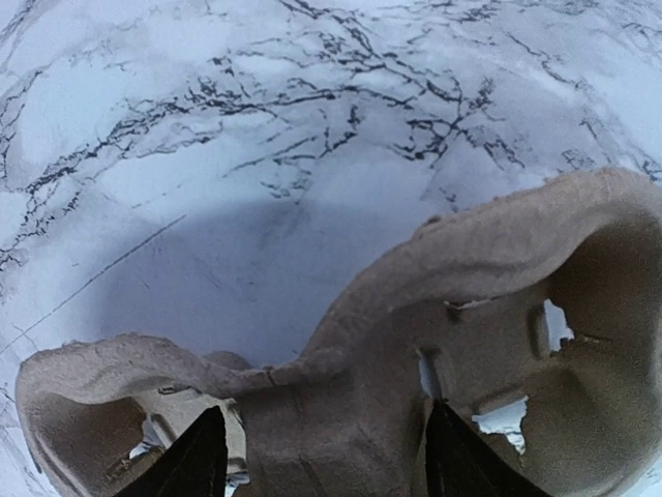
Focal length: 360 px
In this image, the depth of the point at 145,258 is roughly 114mm.
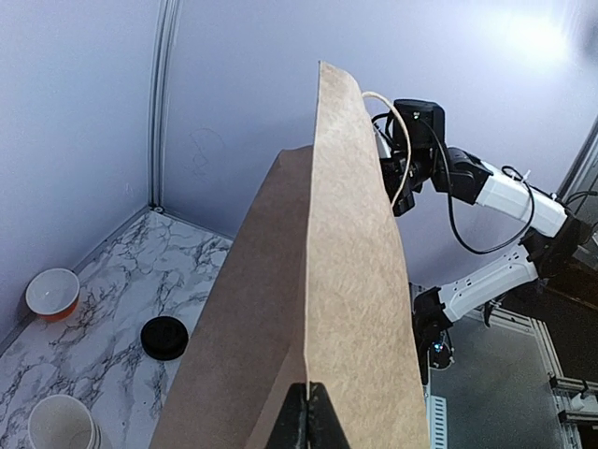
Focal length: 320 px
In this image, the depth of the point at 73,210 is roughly 547mm.
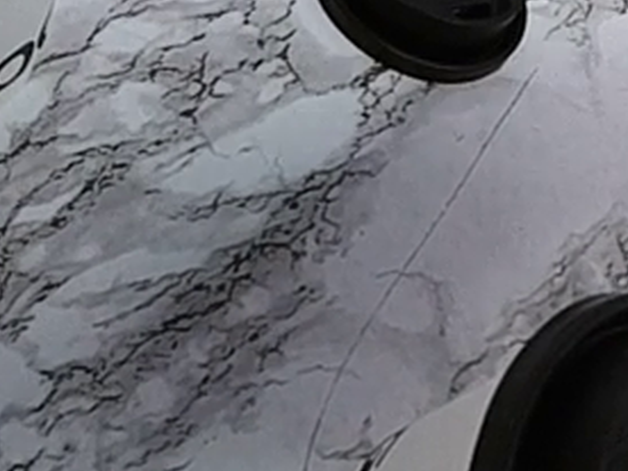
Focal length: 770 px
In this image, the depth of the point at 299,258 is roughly 238mm.
